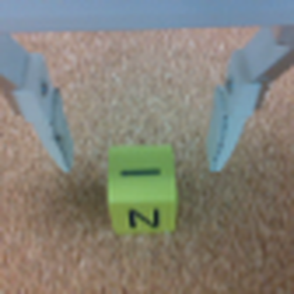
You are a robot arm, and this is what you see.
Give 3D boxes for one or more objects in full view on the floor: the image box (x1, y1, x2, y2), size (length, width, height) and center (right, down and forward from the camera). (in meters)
- green cube: [108, 147, 178, 234]; [0.035, 0.033, 0.036]; [-0.003, 0.024, 0.196] m

